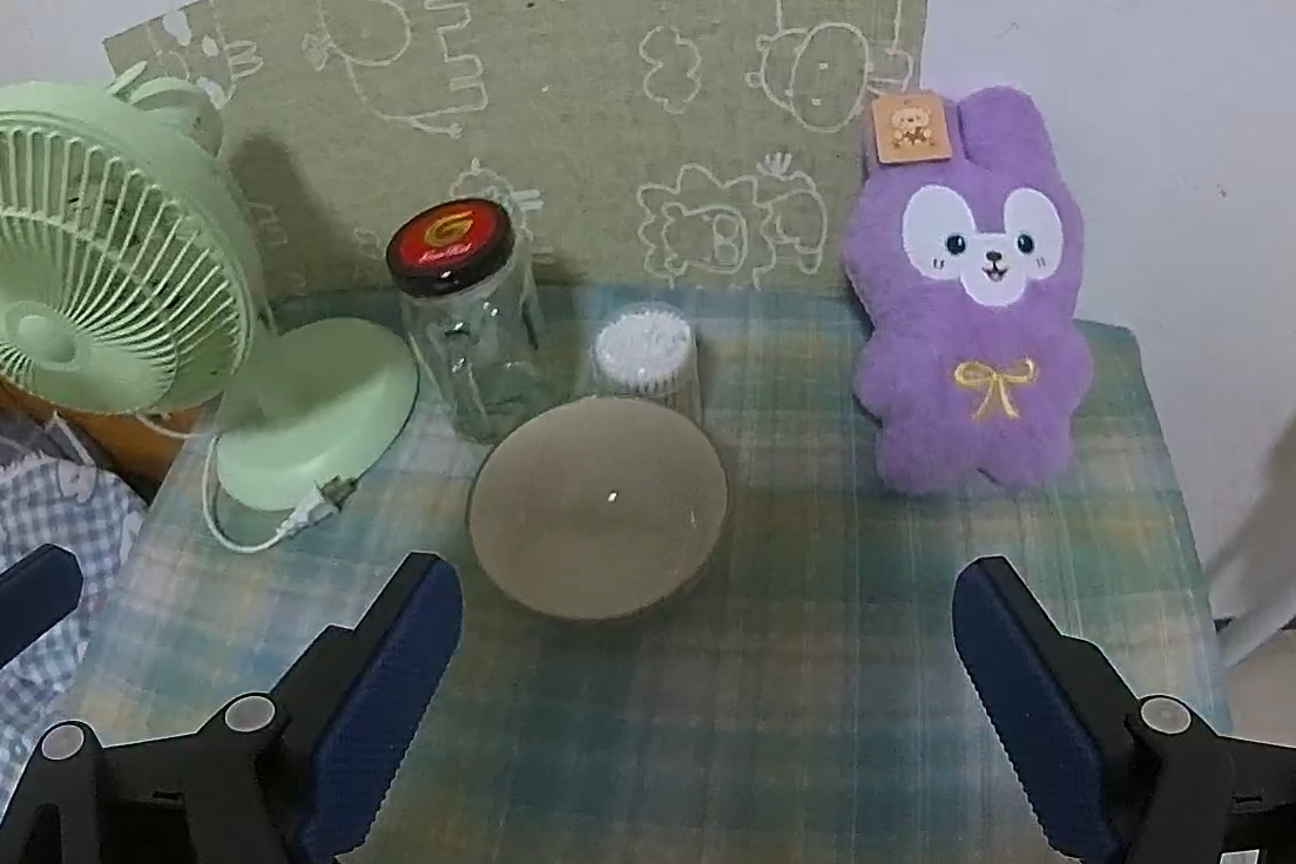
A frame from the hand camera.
Input: Which way should the camera turn, left or right, for the purple plush rabbit at pixel 970,319 to still be visible after whatever is at the centre of the current view has left the frame? Format: JSON
Output: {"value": "right"}
Input: Starting from the middle of the photo, should the arm slide left or right to touch the purple plush rabbit at pixel 970,319? Format: JSON
Output: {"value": "right"}
